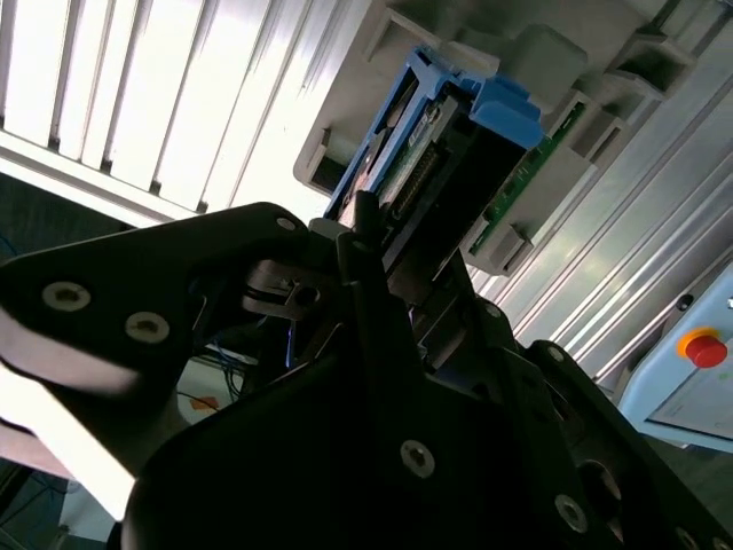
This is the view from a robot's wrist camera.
[INFO] which farther the red stop button at (701, 345) or point (572, 416): red stop button at (701, 345)
[INFO] point (80, 518) range from camera (centimetres): 174
[INFO] distance between point (525, 57) and the red stop button at (701, 345) (centimetres): 34
[INFO] distance from camera to point (304, 272) (centimetres): 11
[INFO] line length point (80, 518) to point (572, 416) (centimetres): 221
[INFO] shallower of point (274, 303) and point (525, 57): point (274, 303)
